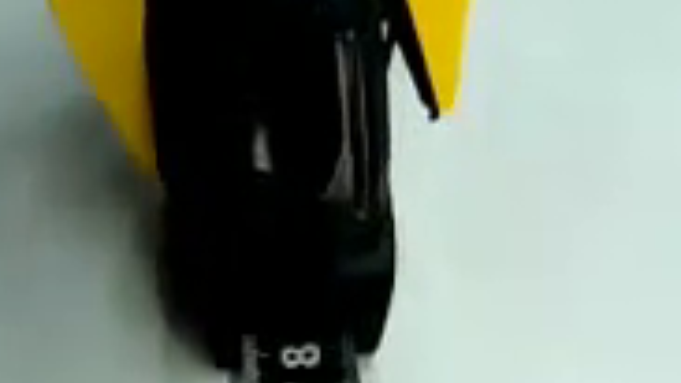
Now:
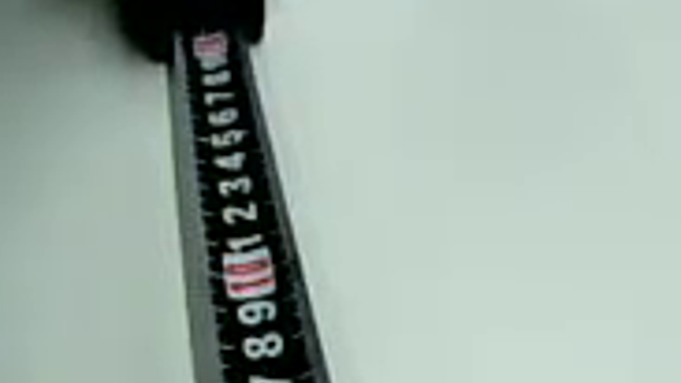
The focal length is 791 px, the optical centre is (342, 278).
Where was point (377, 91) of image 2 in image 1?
out of view
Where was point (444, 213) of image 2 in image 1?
out of view
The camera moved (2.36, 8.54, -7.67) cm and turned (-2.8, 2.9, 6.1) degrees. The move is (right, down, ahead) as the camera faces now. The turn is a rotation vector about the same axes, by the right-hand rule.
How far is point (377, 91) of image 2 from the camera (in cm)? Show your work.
Match in image 1: out of view, so can't triangulate
Estimated depth ≈ 23.1 cm
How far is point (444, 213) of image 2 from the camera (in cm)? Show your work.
Match in image 1: out of view, so can't triangulate
Estimated depth ≈ 19.7 cm
